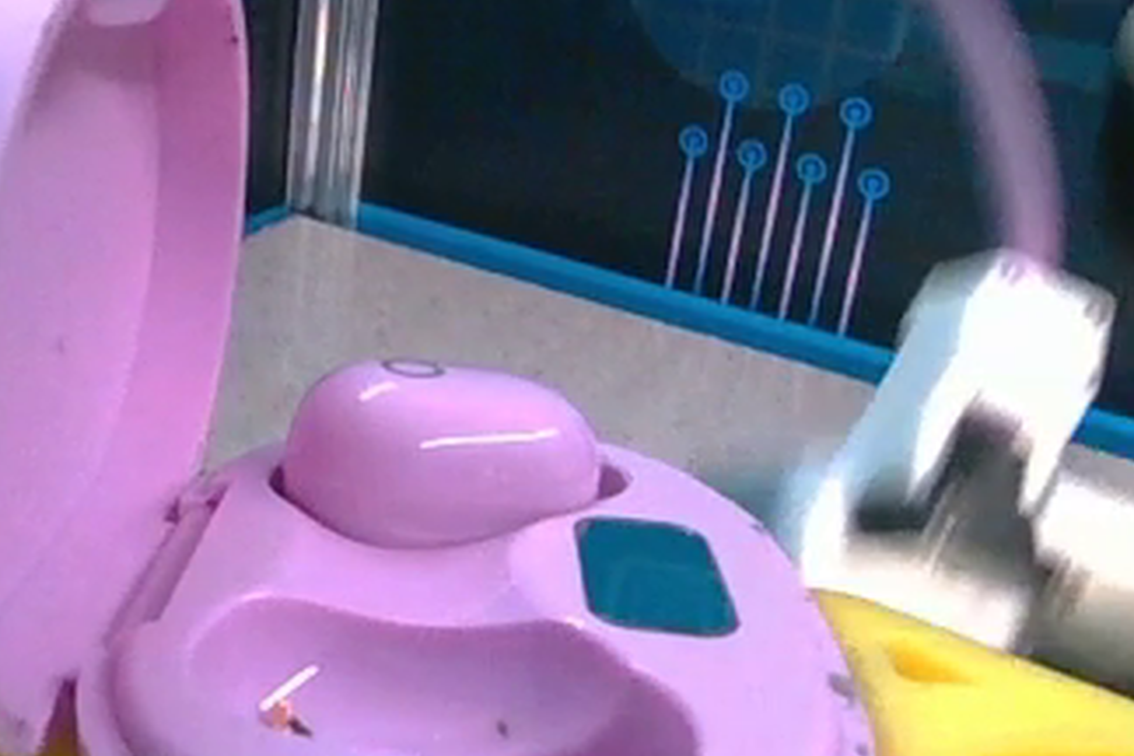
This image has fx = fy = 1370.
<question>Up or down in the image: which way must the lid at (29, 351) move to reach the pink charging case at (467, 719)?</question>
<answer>Down</answer>
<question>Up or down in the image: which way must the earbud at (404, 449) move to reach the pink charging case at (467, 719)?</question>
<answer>Down</answer>
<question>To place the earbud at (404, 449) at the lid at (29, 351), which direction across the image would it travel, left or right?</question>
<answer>Left</answer>
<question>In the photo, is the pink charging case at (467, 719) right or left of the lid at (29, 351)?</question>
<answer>Right</answer>
